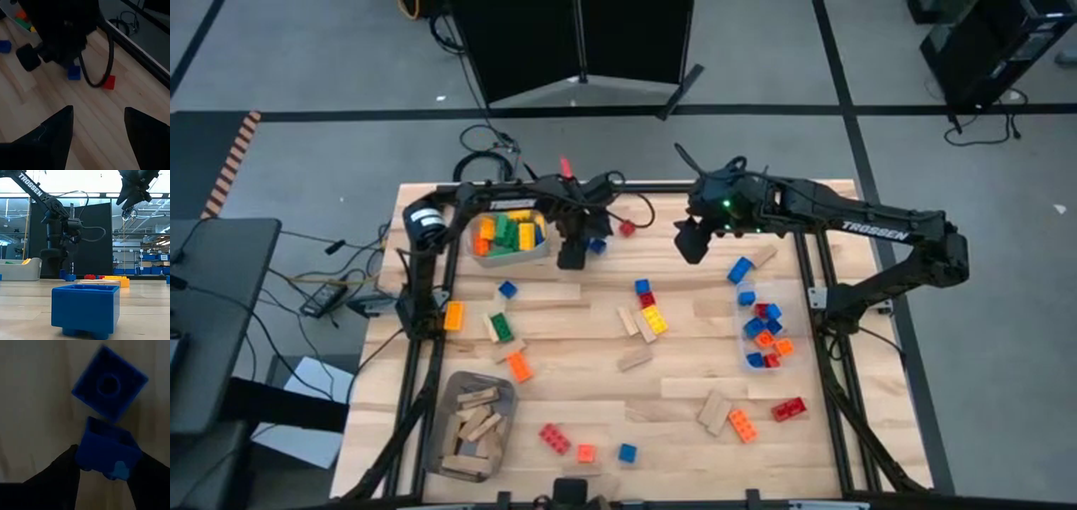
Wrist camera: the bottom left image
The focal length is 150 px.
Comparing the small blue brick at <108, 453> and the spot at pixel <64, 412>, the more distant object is the spot at pixel <64, 412>.
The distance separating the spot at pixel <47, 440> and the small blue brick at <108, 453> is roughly 6.2 centimetres.
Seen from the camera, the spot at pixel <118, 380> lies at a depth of 8.4 centimetres.
